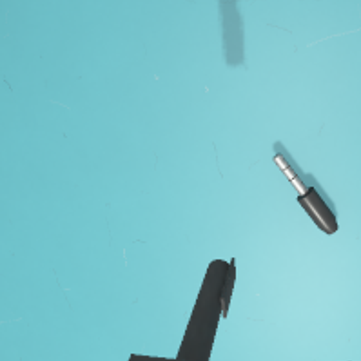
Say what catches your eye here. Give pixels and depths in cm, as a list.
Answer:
- plug [309,198]: 22.3 cm

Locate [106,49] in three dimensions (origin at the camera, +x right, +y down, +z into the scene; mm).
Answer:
(-51, -82, 243)

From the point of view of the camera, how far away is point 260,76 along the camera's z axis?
220mm

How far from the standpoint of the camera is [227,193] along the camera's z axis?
0.251m

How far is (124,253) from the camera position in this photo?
0.293 meters

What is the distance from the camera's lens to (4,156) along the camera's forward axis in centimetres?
29.7

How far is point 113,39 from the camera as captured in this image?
239 millimetres

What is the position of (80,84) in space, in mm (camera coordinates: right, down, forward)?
(-69, -63, 256)

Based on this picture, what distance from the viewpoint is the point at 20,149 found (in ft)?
0.950

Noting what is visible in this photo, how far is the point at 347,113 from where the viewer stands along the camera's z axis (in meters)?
0.211

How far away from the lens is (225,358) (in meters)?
0.305
